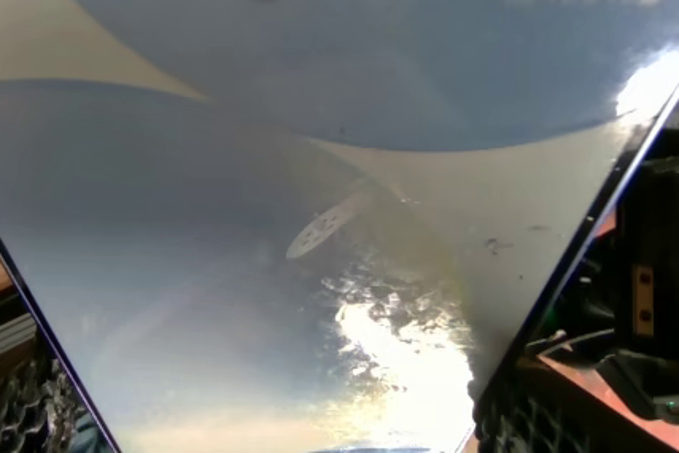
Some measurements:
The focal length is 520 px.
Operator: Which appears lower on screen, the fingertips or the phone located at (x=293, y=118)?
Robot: the fingertips
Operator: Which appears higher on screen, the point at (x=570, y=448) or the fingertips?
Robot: the fingertips
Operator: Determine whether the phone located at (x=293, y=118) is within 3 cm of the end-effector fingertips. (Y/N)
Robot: N
